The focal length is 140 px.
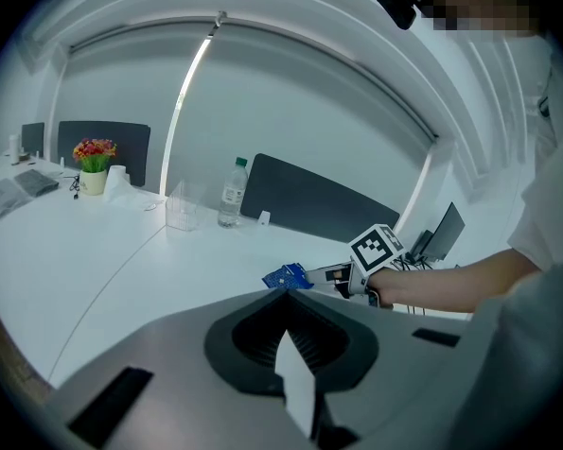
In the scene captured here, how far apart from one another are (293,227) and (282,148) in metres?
0.433

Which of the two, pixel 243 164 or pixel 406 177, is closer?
pixel 243 164

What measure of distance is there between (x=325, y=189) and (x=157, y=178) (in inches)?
36.10

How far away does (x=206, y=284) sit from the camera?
24.3 centimetres

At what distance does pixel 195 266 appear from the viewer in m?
0.268

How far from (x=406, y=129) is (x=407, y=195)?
51.7 centimetres

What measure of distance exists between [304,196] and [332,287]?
332mm

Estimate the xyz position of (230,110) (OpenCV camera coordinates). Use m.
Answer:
(-0.263, -0.580, 0.581)

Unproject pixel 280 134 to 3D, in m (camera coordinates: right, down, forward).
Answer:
(-0.007, -0.471, 0.667)

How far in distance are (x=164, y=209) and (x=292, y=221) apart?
0.463 m

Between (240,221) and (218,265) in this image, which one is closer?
(218,265)

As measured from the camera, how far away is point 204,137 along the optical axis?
0.622 m

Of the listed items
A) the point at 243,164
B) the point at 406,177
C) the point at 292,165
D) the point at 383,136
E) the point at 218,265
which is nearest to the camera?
the point at 218,265

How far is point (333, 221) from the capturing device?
23.41 inches

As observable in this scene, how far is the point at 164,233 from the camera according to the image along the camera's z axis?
308 millimetres

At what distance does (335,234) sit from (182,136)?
3.062 ft

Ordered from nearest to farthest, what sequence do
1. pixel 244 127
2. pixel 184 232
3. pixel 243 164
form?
pixel 184 232 < pixel 243 164 < pixel 244 127

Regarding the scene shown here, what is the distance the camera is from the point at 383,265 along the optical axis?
18.7cm

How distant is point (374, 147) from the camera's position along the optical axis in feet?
2.426

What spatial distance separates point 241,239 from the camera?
1.367 ft

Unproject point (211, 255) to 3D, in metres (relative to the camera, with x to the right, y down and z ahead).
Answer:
(-0.163, 0.073, 0.313)

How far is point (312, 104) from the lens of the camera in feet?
2.004

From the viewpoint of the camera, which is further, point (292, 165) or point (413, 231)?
point (413, 231)
